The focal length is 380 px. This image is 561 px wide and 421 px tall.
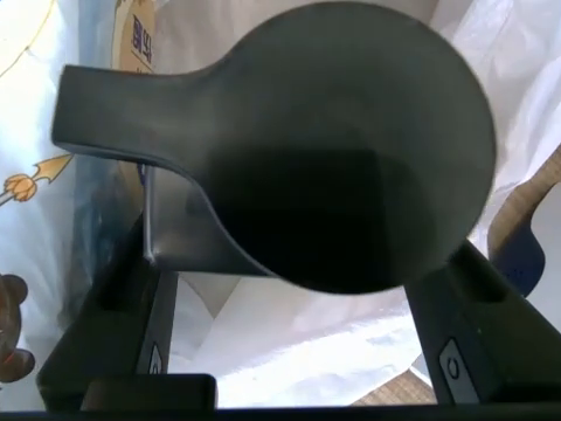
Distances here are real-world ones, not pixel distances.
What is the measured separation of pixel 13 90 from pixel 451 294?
9.4 centimetres

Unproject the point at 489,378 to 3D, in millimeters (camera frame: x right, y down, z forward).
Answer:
(38, 30, 71)

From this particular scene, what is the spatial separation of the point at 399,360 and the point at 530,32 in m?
0.149

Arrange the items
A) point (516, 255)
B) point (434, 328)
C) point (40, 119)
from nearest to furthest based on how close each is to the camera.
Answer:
point (40, 119)
point (434, 328)
point (516, 255)

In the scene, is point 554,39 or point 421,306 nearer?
point 421,306

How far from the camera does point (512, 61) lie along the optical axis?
0.545 feet

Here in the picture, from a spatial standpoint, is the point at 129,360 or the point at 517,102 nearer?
the point at 129,360

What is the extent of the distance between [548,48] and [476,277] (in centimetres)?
13.3

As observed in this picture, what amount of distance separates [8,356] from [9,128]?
0.129 ft

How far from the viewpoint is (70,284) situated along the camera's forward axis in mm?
71

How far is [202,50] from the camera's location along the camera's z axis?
150 millimetres

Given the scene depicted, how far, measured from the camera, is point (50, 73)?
63mm

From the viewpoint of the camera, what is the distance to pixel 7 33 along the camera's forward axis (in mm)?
58

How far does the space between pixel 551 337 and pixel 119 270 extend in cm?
8.9

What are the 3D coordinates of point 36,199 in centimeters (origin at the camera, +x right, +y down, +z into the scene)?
(-4.2, -0.2, 6.3)

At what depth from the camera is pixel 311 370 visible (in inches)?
6.50

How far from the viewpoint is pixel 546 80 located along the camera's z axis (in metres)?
0.169

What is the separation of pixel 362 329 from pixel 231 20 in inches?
5.44

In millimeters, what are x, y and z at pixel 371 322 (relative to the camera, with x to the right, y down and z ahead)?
(38, 47, 162)

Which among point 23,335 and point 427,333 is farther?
point 427,333

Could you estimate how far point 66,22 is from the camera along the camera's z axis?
6.3cm

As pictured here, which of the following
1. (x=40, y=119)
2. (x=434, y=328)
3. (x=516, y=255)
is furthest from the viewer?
(x=516, y=255)

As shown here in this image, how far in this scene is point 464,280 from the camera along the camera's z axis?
0.090m
